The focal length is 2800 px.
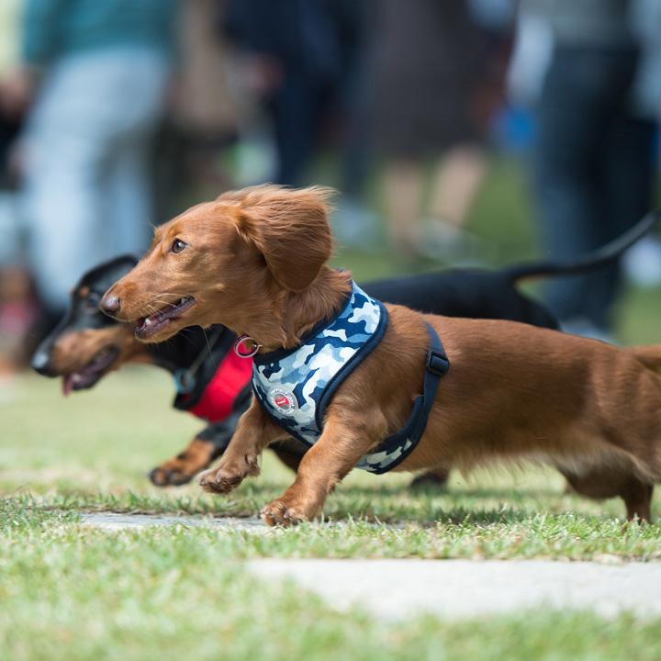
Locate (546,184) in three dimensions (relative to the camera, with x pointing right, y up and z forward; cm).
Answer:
(114, 77, 1474)

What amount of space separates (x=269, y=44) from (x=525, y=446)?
13.7 m

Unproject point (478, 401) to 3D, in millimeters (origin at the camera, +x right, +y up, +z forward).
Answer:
(392, -188, 7387)

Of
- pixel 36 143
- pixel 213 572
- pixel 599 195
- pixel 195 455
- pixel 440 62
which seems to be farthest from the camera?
pixel 440 62

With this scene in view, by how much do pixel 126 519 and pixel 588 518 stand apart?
122 centimetres

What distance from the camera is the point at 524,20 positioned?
21.6m

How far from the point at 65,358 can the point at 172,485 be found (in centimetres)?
114

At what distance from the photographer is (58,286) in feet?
57.8

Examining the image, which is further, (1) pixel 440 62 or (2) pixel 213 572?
(1) pixel 440 62

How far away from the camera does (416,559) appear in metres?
5.98

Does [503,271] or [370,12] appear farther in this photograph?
[370,12]

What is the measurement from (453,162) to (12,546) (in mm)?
18253

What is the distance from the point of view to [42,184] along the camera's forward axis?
59.0ft

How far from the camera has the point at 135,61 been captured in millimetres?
17109

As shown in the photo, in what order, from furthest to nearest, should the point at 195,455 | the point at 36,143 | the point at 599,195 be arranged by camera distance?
the point at 36,143, the point at 599,195, the point at 195,455

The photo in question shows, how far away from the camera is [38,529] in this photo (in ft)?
21.4

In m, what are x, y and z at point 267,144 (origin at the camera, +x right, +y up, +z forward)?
(-0.66, 1.95, 29.28)

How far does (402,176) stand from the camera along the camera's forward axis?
23047mm

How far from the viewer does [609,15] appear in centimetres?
1420

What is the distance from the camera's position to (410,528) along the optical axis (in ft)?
22.3

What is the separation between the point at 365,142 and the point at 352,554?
855 inches

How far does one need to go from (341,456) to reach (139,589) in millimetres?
1493

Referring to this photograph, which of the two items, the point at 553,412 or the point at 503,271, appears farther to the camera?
the point at 503,271
